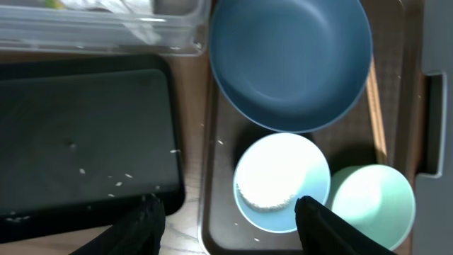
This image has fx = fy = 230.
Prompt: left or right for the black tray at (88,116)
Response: left

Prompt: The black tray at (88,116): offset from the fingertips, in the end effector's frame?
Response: left 17.3 cm, down 4.0 cm and forward 19.0 cm

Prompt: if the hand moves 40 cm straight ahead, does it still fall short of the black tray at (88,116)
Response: no

